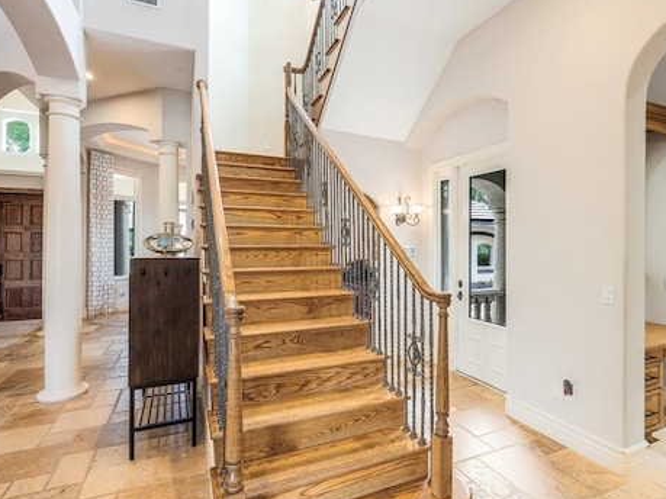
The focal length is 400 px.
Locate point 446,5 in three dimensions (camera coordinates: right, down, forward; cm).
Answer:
(101, -217, 346)

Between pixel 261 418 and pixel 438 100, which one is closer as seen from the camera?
pixel 261 418

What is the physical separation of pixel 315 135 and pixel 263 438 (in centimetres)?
247

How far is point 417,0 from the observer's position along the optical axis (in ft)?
11.3

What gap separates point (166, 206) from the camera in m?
6.11

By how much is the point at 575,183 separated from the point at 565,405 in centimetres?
166

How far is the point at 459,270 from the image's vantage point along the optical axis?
4.55m

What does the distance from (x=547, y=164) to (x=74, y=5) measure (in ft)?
15.2

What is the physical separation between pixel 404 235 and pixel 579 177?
244cm

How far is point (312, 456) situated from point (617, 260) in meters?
2.28

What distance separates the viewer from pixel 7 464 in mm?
2817

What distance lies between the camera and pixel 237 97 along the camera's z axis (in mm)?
5418

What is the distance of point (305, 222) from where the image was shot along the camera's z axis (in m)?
3.92

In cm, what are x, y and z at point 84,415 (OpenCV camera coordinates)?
(-213, 144, 358)

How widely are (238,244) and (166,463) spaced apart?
1660mm

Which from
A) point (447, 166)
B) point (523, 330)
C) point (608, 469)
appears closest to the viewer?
point (608, 469)

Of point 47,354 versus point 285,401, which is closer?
point 285,401

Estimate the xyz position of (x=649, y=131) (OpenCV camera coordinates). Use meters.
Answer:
(2.77, -1.03, 3.34)

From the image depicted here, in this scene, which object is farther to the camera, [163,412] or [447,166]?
[447,166]

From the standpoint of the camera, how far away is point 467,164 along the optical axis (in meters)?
4.44

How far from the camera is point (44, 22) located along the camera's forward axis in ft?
10.3

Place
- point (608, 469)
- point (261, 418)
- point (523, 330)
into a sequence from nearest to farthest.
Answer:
point (261, 418), point (608, 469), point (523, 330)

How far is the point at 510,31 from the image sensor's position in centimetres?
334
